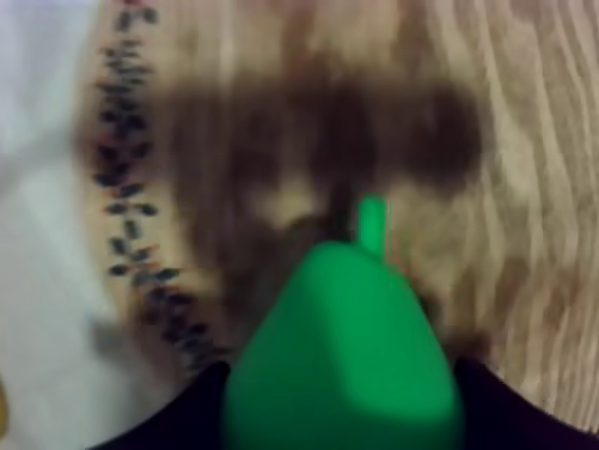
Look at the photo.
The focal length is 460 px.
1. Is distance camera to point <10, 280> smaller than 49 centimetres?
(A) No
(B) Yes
(B) Yes
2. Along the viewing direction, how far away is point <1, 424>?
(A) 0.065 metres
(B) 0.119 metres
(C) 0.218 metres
(C) 0.218 metres
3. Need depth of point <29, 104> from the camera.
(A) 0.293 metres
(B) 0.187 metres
(B) 0.187 metres
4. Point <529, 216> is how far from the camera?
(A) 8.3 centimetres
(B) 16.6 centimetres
(B) 16.6 centimetres
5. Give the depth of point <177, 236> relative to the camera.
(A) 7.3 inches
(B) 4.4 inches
(A) 7.3 inches
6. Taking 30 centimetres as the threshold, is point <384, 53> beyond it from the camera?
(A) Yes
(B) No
(B) No
